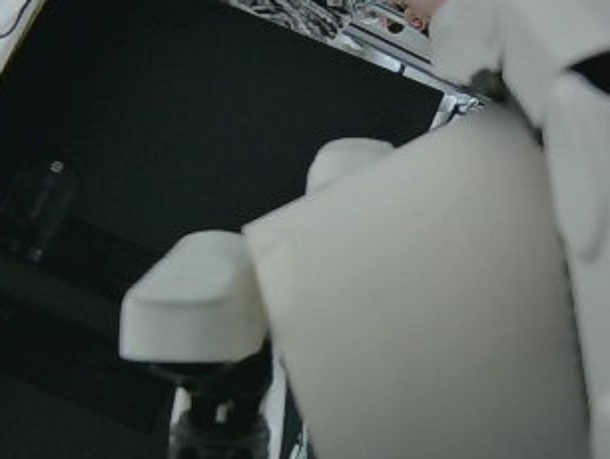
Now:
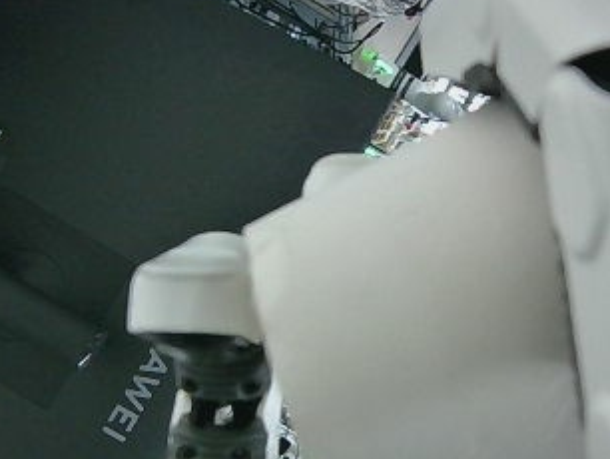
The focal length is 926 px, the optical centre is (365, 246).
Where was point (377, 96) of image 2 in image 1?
[427, 96]
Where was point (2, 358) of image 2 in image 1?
[97, 387]
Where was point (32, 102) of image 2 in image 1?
[91, 132]
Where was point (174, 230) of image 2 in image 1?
hidden
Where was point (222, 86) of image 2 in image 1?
[279, 100]
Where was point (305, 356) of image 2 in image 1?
moved
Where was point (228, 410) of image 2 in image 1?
moved
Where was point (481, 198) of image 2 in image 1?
moved
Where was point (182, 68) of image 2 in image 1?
[237, 87]
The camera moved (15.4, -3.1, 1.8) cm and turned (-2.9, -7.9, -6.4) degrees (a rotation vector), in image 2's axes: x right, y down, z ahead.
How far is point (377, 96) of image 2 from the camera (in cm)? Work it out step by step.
Same point in image 1: (427, 96)
Lens distortion: small
Corrected for the turn = (427, 96) rotated by (2.9, 7.9, 6.4) degrees = (578, 59)
Shift in x = 578 - 377 = 201 px
Pixels from centre = 578 - 365 = 213 px
Depth = (focal length · move right - pixels from centre · move ahead) / shift = (926 · 15.4 - 213 · 1.8) / 201 = (14260.4 - 383.4) / 201 = 13877 / 201 = 69.0 cm
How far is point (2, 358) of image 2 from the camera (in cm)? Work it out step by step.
Same point in image 1: (97, 387)
Lens distortion: small
Corrected for the turn = (97, 387) rotated by (2.9, 7.9, 6.4) degrees = (221, 313)
Shift in x = 221 - 2 = 219 px
Pixels from centre = 221 - 365 = -144 px
Depth = (focal length · move right - pixels from centre · move ahead) / shift = (926 · 15.4 - (-144) · 1.8) / 219 = (14260.4 - (-259.2)) / 219 = 14519.6 / 219 = 66.3 cm
